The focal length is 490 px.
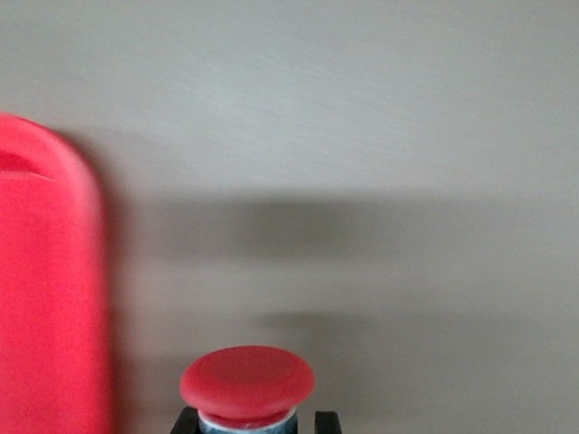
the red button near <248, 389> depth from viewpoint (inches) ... 5.3
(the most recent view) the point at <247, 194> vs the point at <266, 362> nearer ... point at <266, 362>
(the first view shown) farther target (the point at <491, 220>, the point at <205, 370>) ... point at <491, 220>
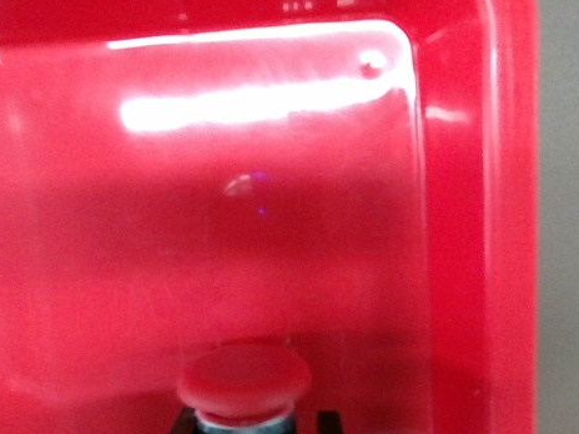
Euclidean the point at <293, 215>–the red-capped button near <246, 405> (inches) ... 2.4
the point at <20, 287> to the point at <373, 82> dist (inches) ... 5.2
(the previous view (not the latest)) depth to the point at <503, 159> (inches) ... 8.7
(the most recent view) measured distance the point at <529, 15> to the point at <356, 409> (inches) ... 5.2
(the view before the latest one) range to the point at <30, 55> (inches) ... 8.5
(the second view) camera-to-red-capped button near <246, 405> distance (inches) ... 4.9
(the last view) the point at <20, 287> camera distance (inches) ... 6.2
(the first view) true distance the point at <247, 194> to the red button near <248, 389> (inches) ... 4.2
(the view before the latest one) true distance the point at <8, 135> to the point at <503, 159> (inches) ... 8.3
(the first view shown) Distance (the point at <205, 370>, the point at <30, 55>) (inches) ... 6.4
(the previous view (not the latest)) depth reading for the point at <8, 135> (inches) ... 7.6
